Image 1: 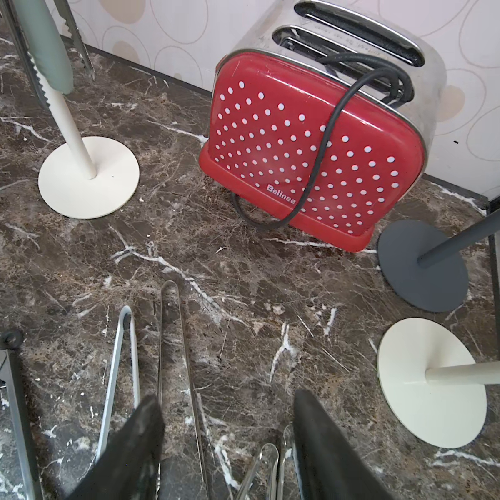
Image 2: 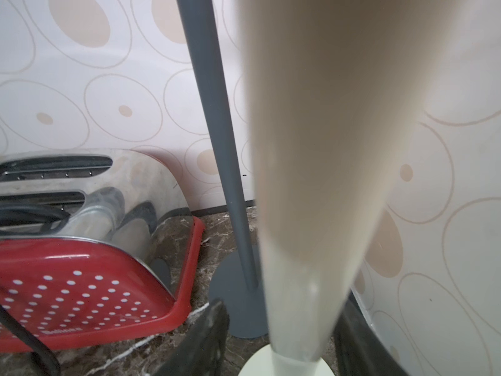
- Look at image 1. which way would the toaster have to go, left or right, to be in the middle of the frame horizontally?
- Left
